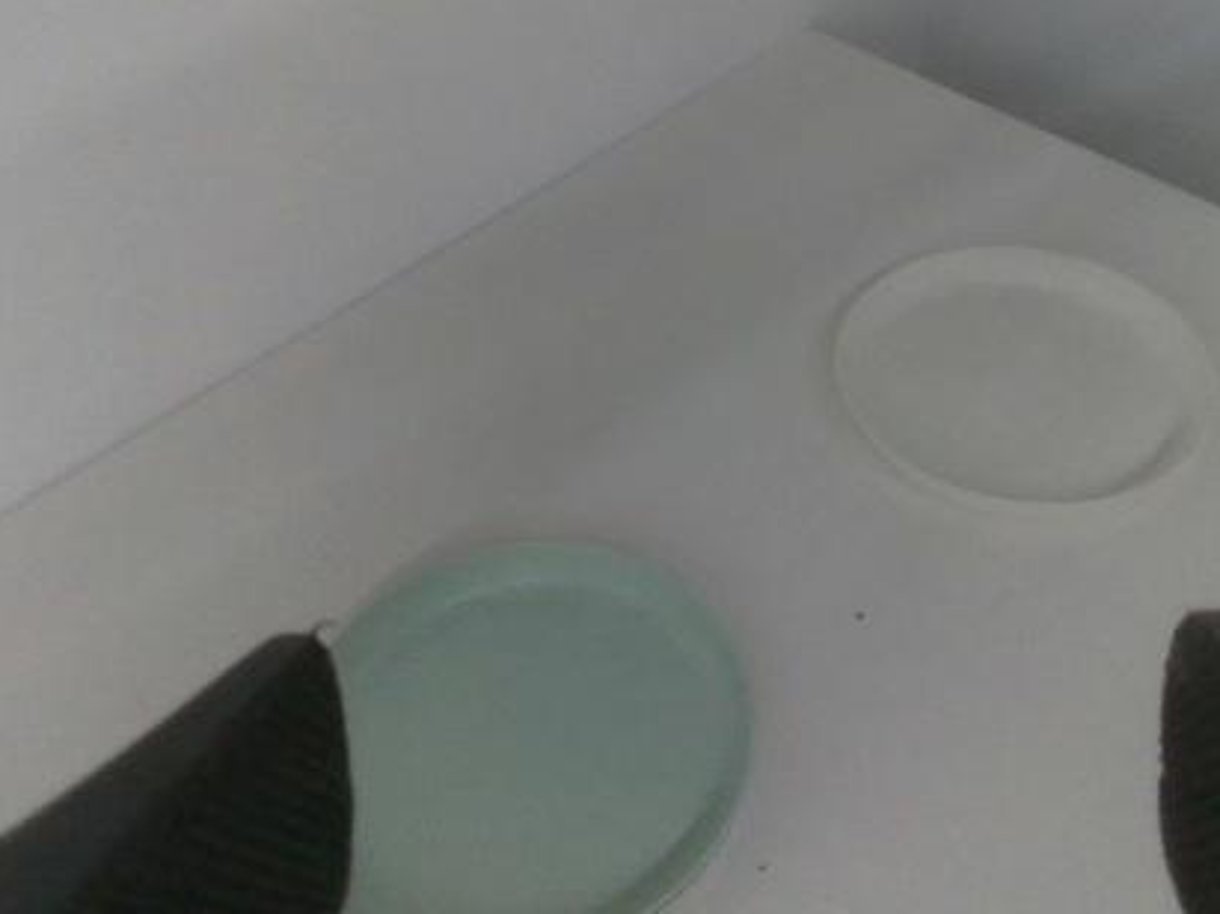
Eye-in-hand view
what depth is the white bowl at pixel (1022, 378) at
27.4 inches

Teleop here, how wide is the white bowl at pixel (1022, 378) so I can set the jaws?
7.4 inches

So how far away from us is the mint green bowl at pixel (535, 731) in this picture?
22.9 inches

